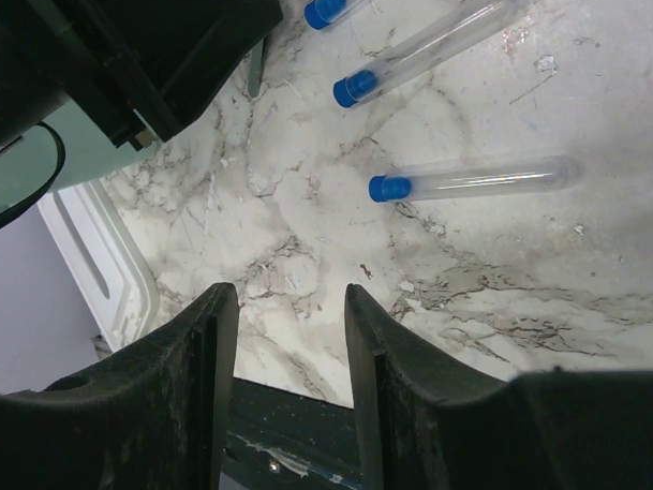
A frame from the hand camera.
Prompt: From the camera's view, is it false that the blue cap at pixel (x=389, y=189) is to the left of the gripper?
(A) no
(B) yes
Response: B

Prompt: On the horizontal interval spanning the centers of the tube at pixel (x=491, y=8) and the blue cap at pixel (x=389, y=189), which end, left or right, is the blue cap at pixel (x=389, y=189) at?
(A) right
(B) left
Response: B

Prompt: Which side of the frame, right or left, is free of the tube at pixel (x=491, y=8)?
(A) right
(B) left
Response: B

